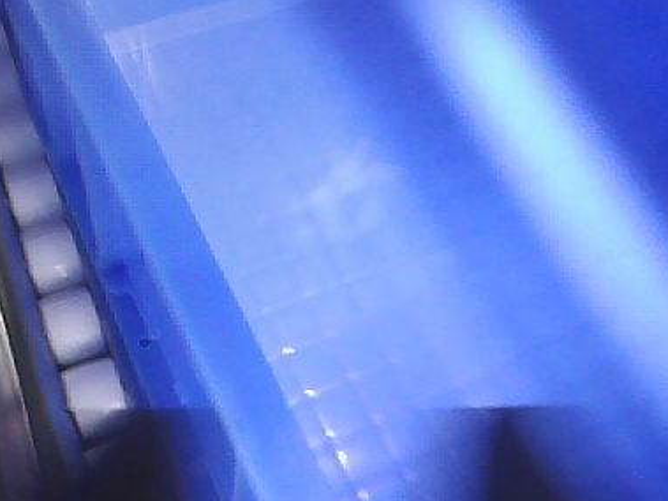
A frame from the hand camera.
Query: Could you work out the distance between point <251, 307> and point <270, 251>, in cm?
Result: 2.9 cm
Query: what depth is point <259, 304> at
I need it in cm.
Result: 36.8 cm
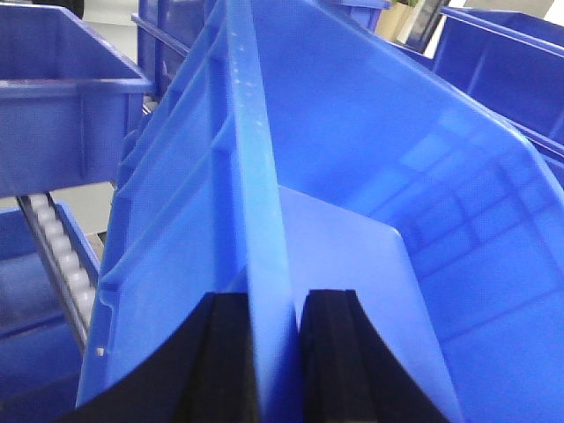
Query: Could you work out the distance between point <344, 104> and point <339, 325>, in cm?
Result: 27.0 cm
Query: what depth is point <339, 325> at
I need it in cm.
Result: 9.0 cm
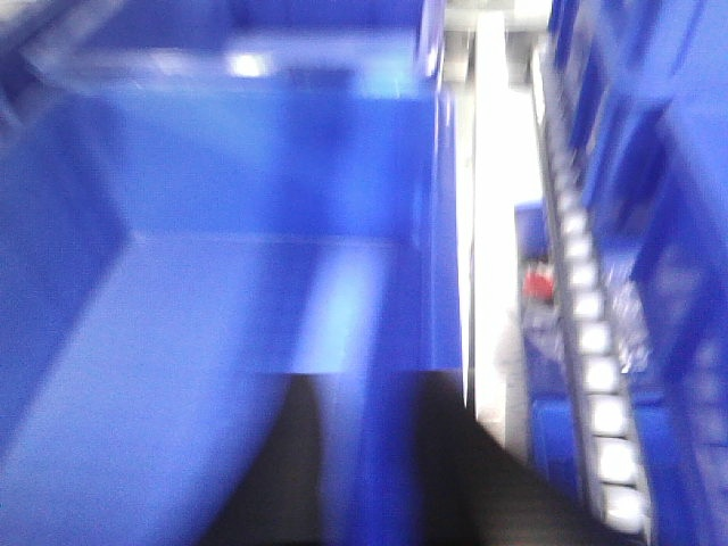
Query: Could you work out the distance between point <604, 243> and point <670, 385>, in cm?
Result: 16.5 cm
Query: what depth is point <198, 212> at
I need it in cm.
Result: 52.2 cm
